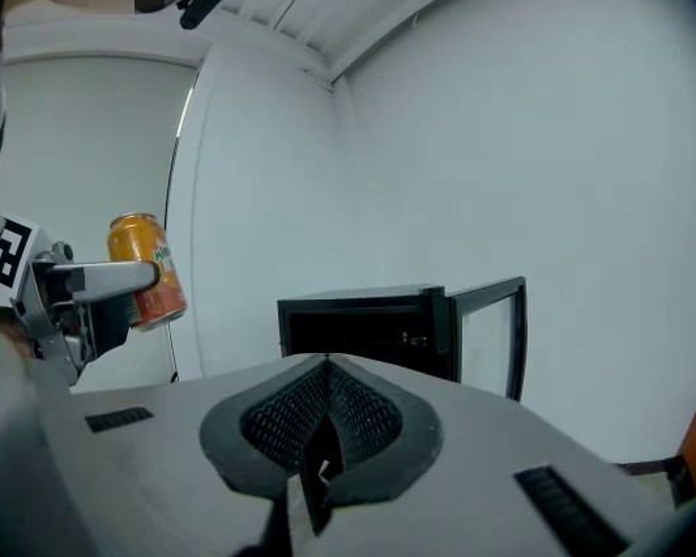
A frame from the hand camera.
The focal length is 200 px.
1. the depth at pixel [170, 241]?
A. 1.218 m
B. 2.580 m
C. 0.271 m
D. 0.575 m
D.
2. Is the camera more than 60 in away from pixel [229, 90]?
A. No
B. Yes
A.
